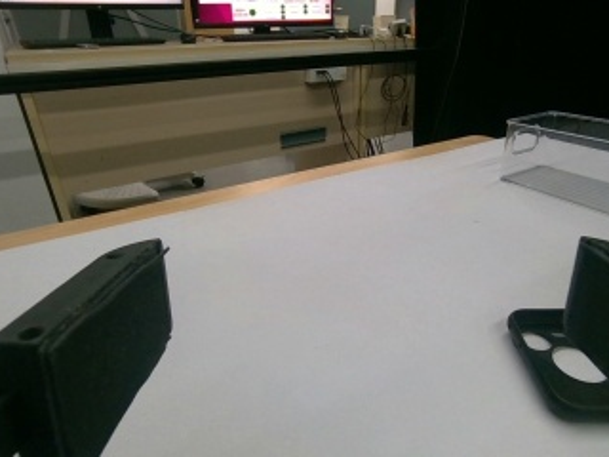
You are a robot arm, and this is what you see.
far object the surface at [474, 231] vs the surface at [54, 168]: surface at [54, 168]
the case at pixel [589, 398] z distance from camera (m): 0.205
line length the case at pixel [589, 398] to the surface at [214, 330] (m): 0.219
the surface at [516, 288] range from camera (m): 0.300
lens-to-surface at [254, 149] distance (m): 1.620
